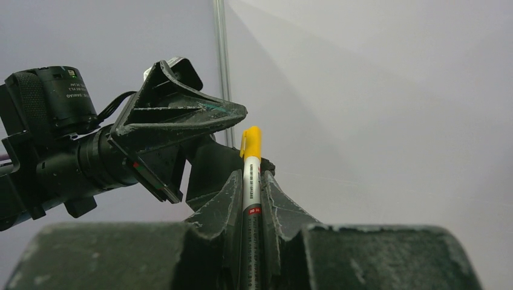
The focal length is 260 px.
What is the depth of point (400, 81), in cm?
65.2
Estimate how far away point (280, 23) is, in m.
0.842
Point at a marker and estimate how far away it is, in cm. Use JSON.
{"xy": [251, 246], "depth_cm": 10.1}
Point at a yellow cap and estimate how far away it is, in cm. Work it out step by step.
Location: (251, 135)
Endpoints: (241, 143), (261, 143)
Apparent span = 261 - 241 = 20 px
Physical span: about 1.5 cm
Distance = focal length * physical span / apparent span = 260 * 1.5 / 20 = 19.5 cm
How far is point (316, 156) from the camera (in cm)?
83.2
